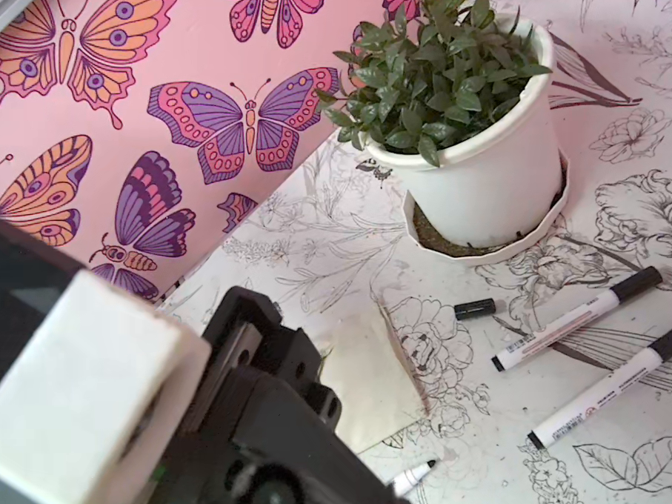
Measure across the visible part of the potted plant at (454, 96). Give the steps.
Physical size ≈ 21.6 cm
Opposite edges: (379, 26), (557, 194)
Size in the image = √((557 - 379)² + (194 - 26)²) = 245 px
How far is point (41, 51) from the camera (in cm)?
62.1
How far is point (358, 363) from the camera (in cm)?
49.0
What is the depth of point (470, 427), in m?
0.405
